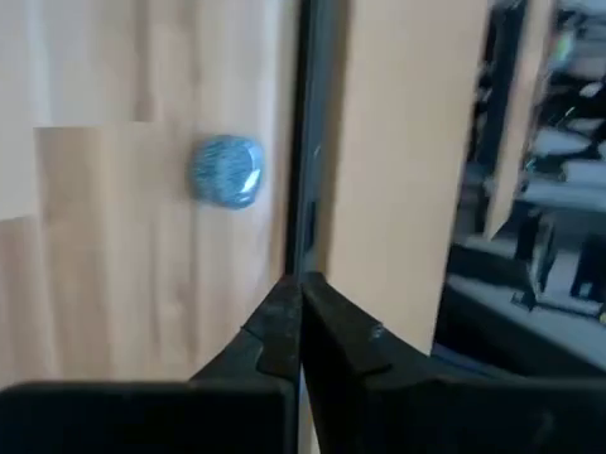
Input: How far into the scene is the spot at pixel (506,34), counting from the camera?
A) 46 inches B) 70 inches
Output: B)
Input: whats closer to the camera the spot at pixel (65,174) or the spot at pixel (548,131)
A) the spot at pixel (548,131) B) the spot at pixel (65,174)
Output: B)
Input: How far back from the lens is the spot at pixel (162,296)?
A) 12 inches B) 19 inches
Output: A)
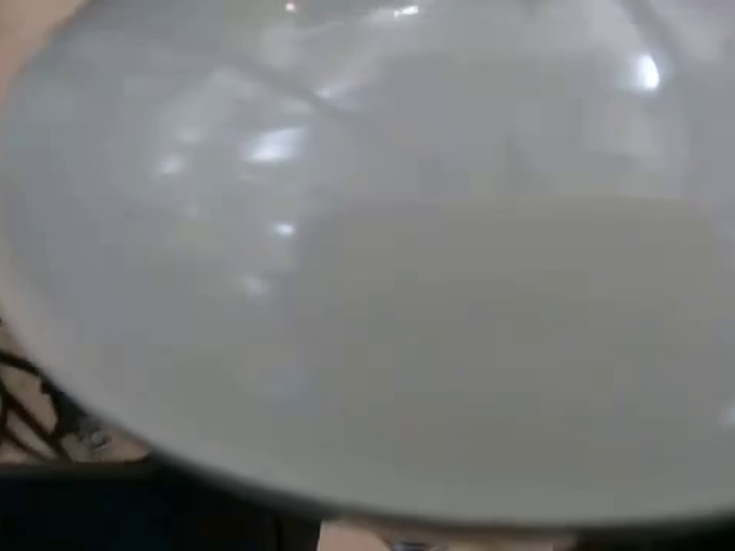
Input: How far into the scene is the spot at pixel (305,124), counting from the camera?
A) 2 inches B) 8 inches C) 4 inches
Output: C)
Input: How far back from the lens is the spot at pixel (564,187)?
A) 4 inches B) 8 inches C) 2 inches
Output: A)
